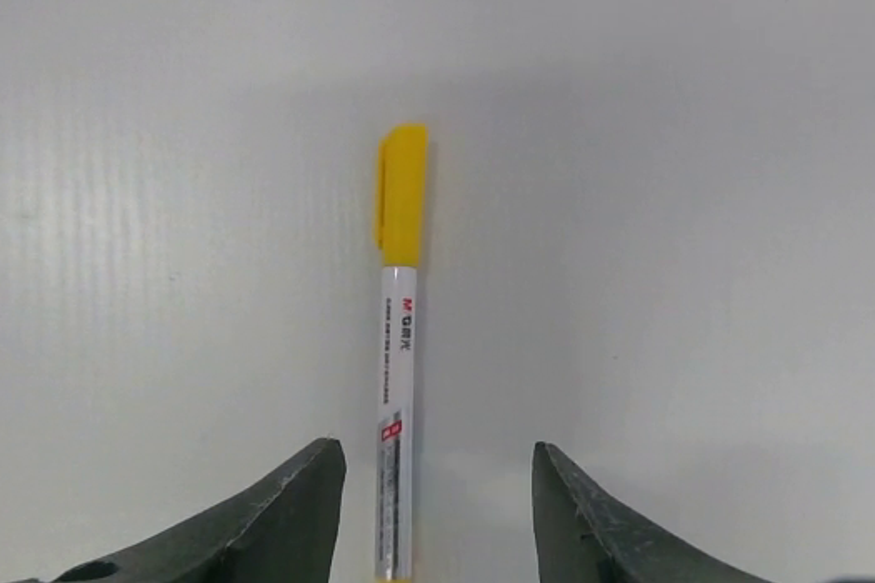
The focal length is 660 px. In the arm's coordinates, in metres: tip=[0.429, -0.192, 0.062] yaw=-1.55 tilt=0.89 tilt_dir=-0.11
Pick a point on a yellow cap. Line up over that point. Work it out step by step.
Yellow cap: at (404, 149)
Spot straight below the gripper: (444, 440)
Gap right in the picture ≈ -0.012 m
Gap up in the picture ≈ 0.085 m
Picture right, in the arm's axes = (cos(yaw), sin(yaw)) = (cos(-1.55), sin(-1.55)) = (0.021, -1.000)
Picture up, in the arm's axes = (-sin(yaw), cos(yaw)) = (1.000, 0.021)
Move = gap right × picture right + gap up × picture up = -0.012 × (0.021, -1.000) + 0.085 × (1.000, 0.021) = (0.085, 0.014) m
New position = tip + move = (0.429, -0.192) + (0.085, 0.014) = (0.514, -0.178) m
Distance to move = √(0.085² + 0.014²) = 0.086 m
Already lined up (within 0.02 m)? 0.086 ≥ 0.02, so no
